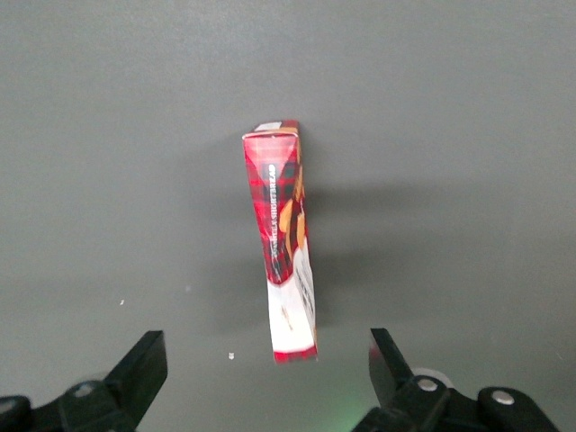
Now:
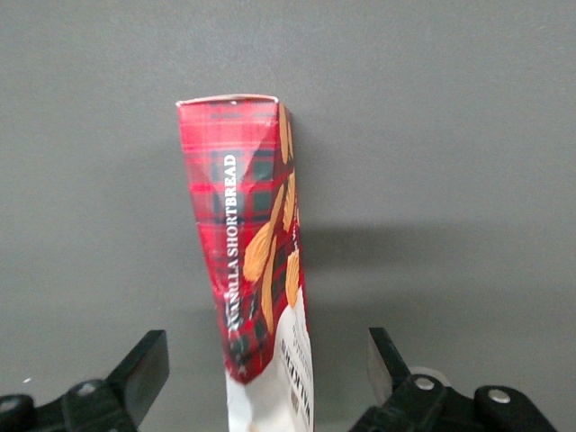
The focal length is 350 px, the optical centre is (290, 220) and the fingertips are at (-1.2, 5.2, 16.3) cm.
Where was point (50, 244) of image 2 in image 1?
[136, 211]
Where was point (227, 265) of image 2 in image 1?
[271, 223]
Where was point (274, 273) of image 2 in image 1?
[291, 228]
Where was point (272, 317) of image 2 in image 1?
[291, 253]
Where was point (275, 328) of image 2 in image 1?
[293, 259]
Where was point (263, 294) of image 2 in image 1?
[286, 240]
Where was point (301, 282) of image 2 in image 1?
[306, 233]
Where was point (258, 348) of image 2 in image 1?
[286, 268]
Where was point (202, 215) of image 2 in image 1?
[257, 197]
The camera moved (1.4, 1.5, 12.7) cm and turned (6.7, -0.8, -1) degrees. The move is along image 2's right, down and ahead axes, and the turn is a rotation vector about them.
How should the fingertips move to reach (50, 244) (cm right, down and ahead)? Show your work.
In image 1: (136, 211)
Lens distortion: small
Corrected for the turn = (136, 211) rotated by (-6.7, 0.8, 1) degrees = (141, 249)
Parallax in x = 141 - 50 = 91 px
Pixels from centre = 141 - 290 = -149 px
Depth = (focal length * move right - pixels from centre * move ahead) / parallax = (350 * 1.4 - (-149) * 12.7) / 91 = (490 - (-1892.3)) / 91 = 2382.3 / 91 = 26.2 cm
Right of the camera = (x - centre x) * depth / focal length = (50 - 290) * 26.2 / 350 = -18.0 cm
Down from the camera = (y - centre y) * depth / focal length = (244 - 220) * 26.2 / 350 = 1.8 cm
From the fingertips = (right, down, depth) - fingertips = (-18.0, 1.8, 26.2) - (-1.2, 5.2, 16.3) = (-16.8, -3.4, 9.9) cm
Would the fingertips close on that exact spot? no
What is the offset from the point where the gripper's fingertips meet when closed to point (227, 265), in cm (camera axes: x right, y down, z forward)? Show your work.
In image 1: (271, 223)
Lens distortion: small
Corrected for the turn = (271, 223) rotated by (-6.7, 0.8, 1) degrees = (275, 264)
Parallax in x = 275 - 227 = 48 px
Pixels from centre = 275 - 290 = -15 px
Depth = (focal length * move right - pixels from centre * move ahead) / parallax = (350 * 1.4 - (-15) * 12.7) / 48 = (490 - (-190.5)) / 48 = 680.5 / 48 = 14.2 cm
Right of the camera = (x - centre x) * depth / focal length = (227 - 290) * 14.2 / 350 = -2.6 cm
Down from the camera = (y - centre y) * depth / focal length = (265 - 220) * 14.2 / 350 = 1.8 cm
From the fingertips = (right, down, depth) - fingertips = (-2.6, 1.8, 14.2) - (-1.2, 5.2, 16.3) = (-1.4, -3.4, -2.1) cm
Would the fingertips close on that exact spot? no
